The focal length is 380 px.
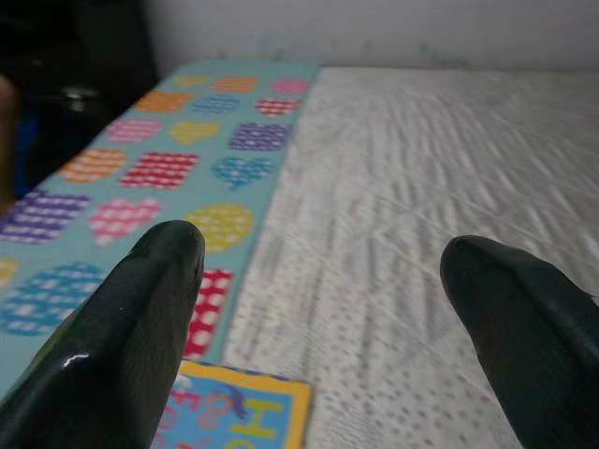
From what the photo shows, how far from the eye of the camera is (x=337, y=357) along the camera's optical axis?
0.44 metres

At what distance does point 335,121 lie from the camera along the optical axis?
95.4cm

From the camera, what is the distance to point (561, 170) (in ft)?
2.45

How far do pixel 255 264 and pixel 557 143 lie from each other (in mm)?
737

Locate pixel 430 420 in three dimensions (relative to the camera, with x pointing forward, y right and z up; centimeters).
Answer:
(37.9, 13.1, -19.5)

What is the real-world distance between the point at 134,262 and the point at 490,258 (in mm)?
76

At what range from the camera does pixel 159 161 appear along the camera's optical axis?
2.719ft

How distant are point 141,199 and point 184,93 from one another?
539 mm

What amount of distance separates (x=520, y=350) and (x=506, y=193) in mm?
706

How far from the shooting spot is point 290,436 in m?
0.37

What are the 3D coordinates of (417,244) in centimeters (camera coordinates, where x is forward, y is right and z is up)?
(58.5, 18.1, -2.8)

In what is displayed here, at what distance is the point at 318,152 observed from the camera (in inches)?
32.86

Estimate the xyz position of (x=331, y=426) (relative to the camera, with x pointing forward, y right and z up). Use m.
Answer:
(0.381, 0.032, -0.201)

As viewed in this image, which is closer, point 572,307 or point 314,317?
point 572,307

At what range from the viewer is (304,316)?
0.49m

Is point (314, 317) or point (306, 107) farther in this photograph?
point (306, 107)

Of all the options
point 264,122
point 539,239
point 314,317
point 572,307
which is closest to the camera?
point 572,307

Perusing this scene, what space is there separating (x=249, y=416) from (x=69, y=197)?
582 mm

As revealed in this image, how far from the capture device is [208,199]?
2.321ft

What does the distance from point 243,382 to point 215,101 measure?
0.86 meters

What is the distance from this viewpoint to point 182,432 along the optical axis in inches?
14.76

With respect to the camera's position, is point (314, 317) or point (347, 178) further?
point (347, 178)

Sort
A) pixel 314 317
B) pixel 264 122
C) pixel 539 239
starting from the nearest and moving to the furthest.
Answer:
pixel 314 317, pixel 539 239, pixel 264 122
